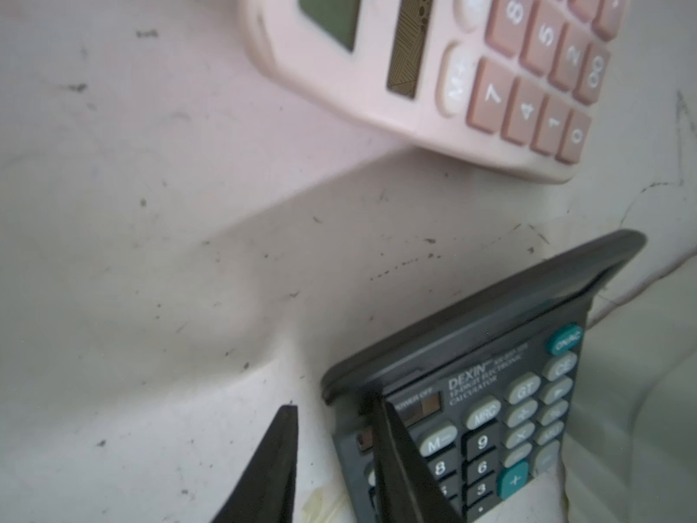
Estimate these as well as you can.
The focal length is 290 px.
Prompt: Viewed in portrait after a clockwise quarter-turn, does the black calculator at [475, 373] lie toward the bottom or top?
Response: bottom

Prompt: Turning the photo upside down by flipping it top to bottom, on which side would the pale pink plastic calculator at [478, 77] appear, right or left?
Response: right

Prompt: In a sideways sweep starting at the far right edge of the camera view, does the gripper line up with the pale pink plastic calculator at [478, 77] after or before its current spot?
Response: before

